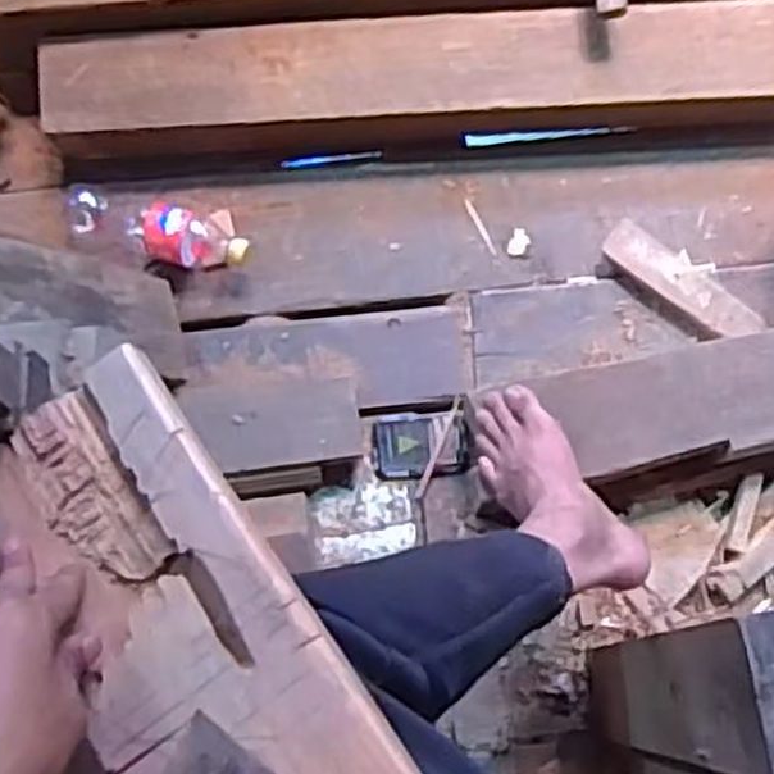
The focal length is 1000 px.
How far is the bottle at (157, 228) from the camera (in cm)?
111.4
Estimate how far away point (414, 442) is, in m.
1.09
